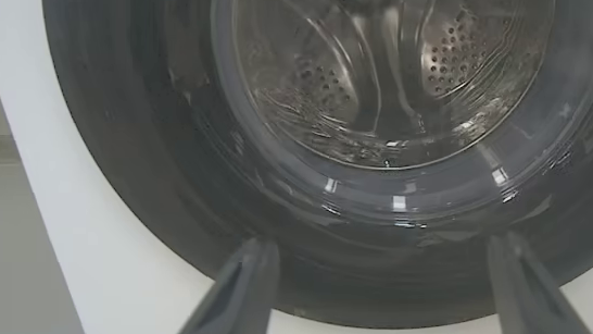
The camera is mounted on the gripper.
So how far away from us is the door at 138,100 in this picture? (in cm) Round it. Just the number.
38
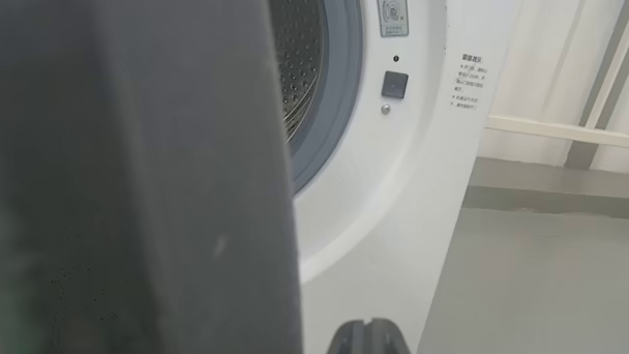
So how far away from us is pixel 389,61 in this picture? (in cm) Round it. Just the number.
45
